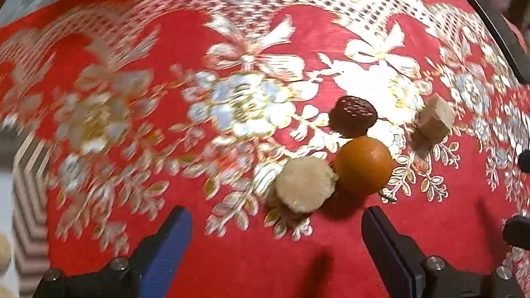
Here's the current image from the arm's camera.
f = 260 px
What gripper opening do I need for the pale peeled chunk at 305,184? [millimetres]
32 millimetres wide.

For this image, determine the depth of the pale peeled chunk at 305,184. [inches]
About 5.3 inches from the camera.

